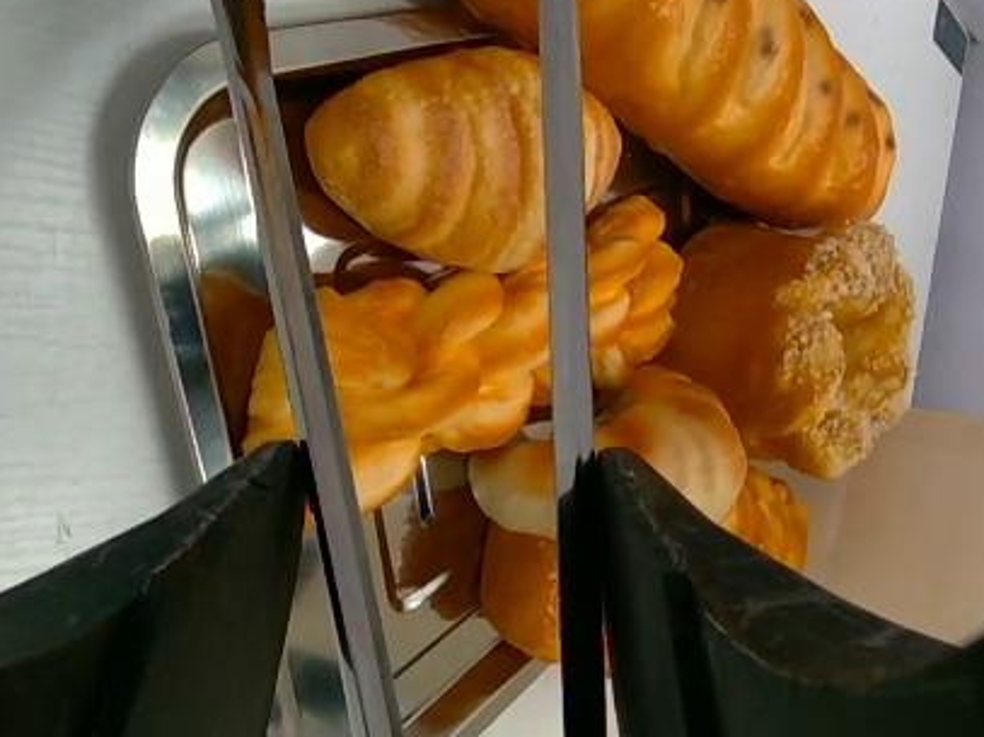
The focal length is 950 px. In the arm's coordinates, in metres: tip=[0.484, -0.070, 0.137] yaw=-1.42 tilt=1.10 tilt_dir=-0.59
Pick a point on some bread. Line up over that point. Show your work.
Bread: pixel (426, 151)
Where the gripper would land: (54, 378)
Error right in the picture ≈ 0.085 m
Error up in the picture ≈ 0.054 m
Picture right, in the arm's axes = (cos(yaw), sin(yaw)) = (cos(-1.42), sin(-1.42)) = (0.150, -0.989)
Picture up, in the arm's axes = (-sin(yaw), cos(yaw)) = (0.989, 0.150)
Move = error right × picture right + error up × picture up = 0.085 × (0.150, -0.989) + 0.054 × (0.989, 0.150) = (0.066, -0.076) m
Goal = tip + move = (0.484, -0.070) + (0.066, -0.076) = (0.550, -0.146) m
Distance to move = √(0.066² + (-0.076)²) = 0.101 m
Lined up already (within 0.02 m)? 0.101 ≥ 0.02, so no
